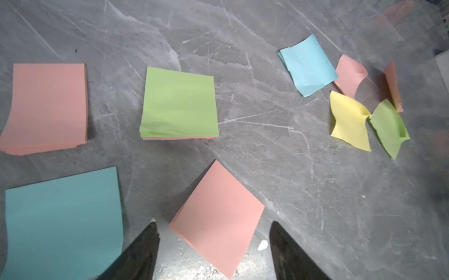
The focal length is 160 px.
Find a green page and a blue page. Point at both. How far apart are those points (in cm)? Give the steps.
Green page: at (180, 107), depth ≈ 16.5 cm
Blue page: at (304, 58), depth ≈ 24.7 cm
Offset across the image ≈ 19.9 cm
Depth offset = 24.7 - 16.5 = 8.2 cm
Straight-line distance = sqrt(offset across the image^2 + depth offset^2) = sqrt(19.9^2 + 8.2^2) = 21.5 cm
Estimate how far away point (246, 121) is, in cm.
19.6
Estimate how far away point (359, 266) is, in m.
0.20
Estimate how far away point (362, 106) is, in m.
0.25
